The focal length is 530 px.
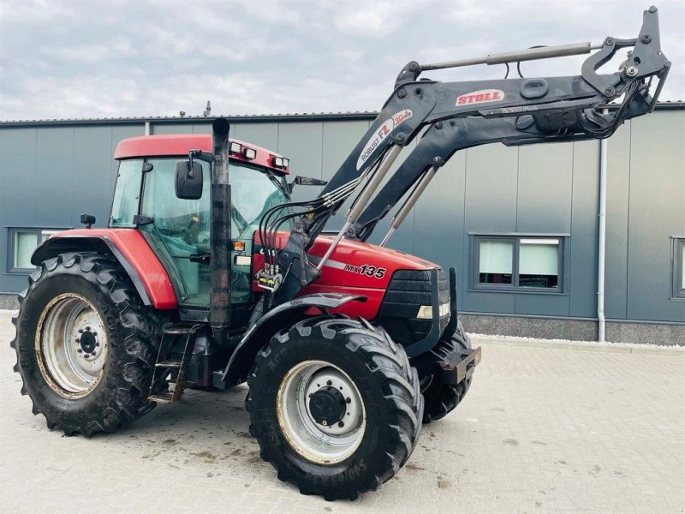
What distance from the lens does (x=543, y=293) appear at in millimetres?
10203

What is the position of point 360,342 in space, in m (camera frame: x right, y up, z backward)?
(0.12, -0.56, -3.51)

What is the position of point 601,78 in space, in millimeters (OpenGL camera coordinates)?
(1693, 1167, -3469)

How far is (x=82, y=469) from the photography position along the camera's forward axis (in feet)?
12.7

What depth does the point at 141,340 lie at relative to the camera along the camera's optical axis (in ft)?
14.3

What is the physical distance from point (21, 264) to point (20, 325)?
9207 millimetres

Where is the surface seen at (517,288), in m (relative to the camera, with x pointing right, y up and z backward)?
(3.41, -0.61, -10.34)

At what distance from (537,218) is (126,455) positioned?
8453 mm

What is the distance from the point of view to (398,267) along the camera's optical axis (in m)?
4.16

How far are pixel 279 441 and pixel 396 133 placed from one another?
2.41 meters

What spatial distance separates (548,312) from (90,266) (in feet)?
27.6

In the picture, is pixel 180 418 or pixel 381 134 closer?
pixel 381 134

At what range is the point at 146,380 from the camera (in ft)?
14.5

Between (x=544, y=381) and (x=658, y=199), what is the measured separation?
16.2 ft

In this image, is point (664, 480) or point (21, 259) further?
point (21, 259)

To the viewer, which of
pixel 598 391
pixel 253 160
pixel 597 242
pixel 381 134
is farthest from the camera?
pixel 597 242

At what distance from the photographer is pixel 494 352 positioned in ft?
29.9

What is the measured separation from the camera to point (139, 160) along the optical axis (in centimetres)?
489

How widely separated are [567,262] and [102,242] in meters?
8.33

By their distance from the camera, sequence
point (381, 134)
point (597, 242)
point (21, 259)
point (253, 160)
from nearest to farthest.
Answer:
point (381, 134) → point (253, 160) → point (597, 242) → point (21, 259)

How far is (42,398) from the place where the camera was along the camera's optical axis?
4672 millimetres

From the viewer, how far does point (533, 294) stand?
10242 mm

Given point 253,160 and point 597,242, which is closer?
point 253,160
